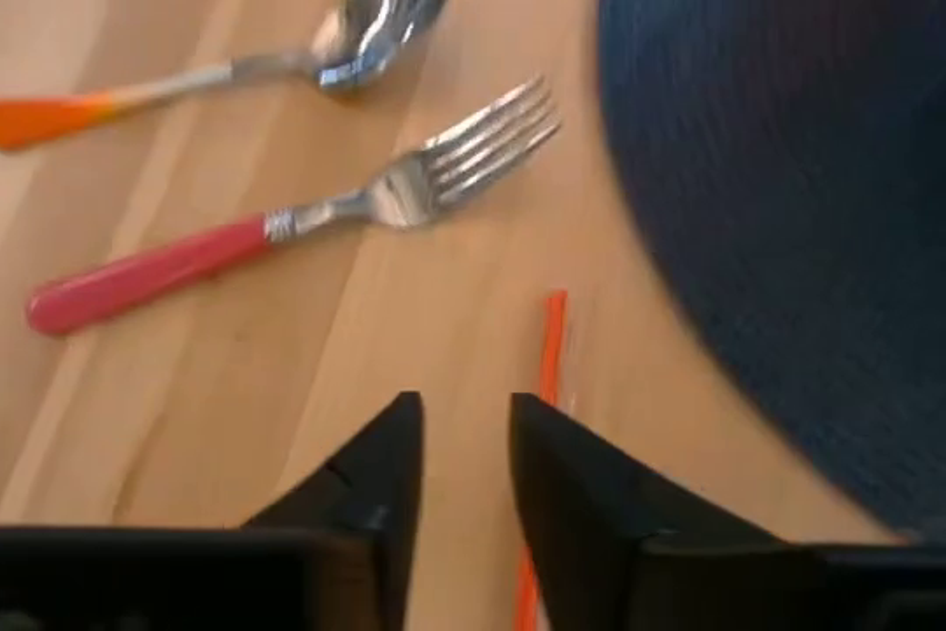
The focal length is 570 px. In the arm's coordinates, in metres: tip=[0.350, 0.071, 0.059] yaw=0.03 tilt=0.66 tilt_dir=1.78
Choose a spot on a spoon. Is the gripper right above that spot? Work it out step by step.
Spoon: pixel (347, 35)
Where the gripper would land: (464, 448)
Gap right in the image ≈ -0.035 m
Gap up in the image ≈ 0.145 m
Image right, in the arm's axes = (cos(yaw), sin(yaw)) = (cos(0.03), sin(0.03)) = (1.000, 0.030)
Image up, in the arm's axes = (-sin(yaw), cos(yaw)) = (-0.030, 1.000)
Move = gap right * image right + gap up * image up = -0.035 * (1.000, 0.030) + 0.145 * (-0.030, 1.000) = (-0.039, 0.144) m
New position = tip + move = (0.350, 0.071) + (-0.039, 0.144) = (0.311, 0.215) m
Distance to move = sqrt((-0.039)^2 + 0.144^2) = 0.149 m
Lined up (within 0.02 m)? 0.149 >= 0.02, so no
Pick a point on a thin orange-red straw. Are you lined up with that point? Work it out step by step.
Thin orange-red straw: pixel (557, 298)
Where the gripper would land: (464, 448)
Gap right in the image ≈ 0.032 m
Gap up in the image ≈ 0.046 m
Image right, in the arm's axes = (cos(yaw), sin(yaw)) = (cos(0.03), sin(0.03)) = (1.000, 0.030)
Image up, in the arm's axes = (-sin(yaw), cos(yaw)) = (-0.030, 1.000)
Move = gap right * image right + gap up * image up = 0.032 * (1.000, 0.030) + 0.046 * (-0.030, 1.000) = (0.031, 0.047) m
New position = tip + move = (0.350, 0.071) + (0.031, 0.047) = (0.381, 0.118) m
Distance to move = sqrt(0.031^2 + 0.047^2) = 0.056 m
Lined up (within 0.02 m)? 0.056 >= 0.02, so no
